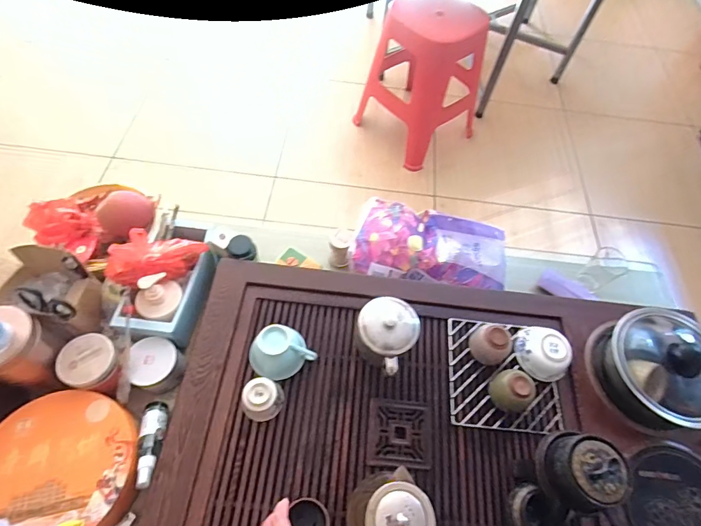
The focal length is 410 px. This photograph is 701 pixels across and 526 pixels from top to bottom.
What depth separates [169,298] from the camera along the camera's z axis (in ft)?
2.452

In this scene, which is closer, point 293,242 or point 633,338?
point 633,338

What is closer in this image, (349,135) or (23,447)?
(23,447)

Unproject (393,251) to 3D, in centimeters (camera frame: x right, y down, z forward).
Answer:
(8.4, -2.3, 78.3)

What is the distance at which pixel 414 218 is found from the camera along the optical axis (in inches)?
32.46

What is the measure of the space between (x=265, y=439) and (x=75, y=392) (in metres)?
0.323

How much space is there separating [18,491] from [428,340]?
0.657 metres

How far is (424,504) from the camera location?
49.6 cm

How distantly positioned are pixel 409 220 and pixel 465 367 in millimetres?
295

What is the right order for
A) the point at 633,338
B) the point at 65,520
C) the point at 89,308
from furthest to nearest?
the point at 89,308 > the point at 633,338 > the point at 65,520

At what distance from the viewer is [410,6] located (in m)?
1.246

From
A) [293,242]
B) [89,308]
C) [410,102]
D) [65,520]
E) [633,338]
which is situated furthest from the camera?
[410,102]

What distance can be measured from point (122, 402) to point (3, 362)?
171 mm

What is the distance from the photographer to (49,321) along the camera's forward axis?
2.284ft

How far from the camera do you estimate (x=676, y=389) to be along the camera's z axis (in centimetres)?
63.9

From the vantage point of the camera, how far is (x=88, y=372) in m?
0.671

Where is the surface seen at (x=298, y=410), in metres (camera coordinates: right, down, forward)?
(-0.083, 0.237, 0.662)

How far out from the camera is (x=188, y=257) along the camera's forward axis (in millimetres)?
751

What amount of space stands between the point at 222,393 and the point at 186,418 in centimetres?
6.1

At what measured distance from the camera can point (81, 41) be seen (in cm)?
178.5

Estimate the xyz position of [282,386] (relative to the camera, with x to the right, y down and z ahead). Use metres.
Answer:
(-0.111, 0.203, 0.675)

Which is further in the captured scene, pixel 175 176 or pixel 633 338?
pixel 175 176

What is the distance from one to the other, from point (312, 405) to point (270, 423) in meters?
0.070
